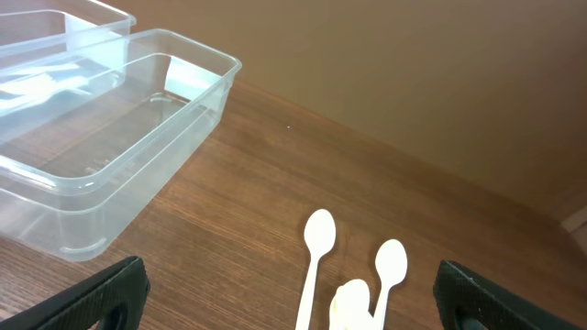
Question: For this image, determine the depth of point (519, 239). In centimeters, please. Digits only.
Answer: 51.4

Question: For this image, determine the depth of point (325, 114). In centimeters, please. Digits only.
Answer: 62.7

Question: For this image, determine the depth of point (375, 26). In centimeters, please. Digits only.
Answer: 51.8

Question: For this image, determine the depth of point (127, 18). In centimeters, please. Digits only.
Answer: 39.6

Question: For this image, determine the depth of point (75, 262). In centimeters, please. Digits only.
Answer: 23.2

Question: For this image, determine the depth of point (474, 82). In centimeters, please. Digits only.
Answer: 53.3

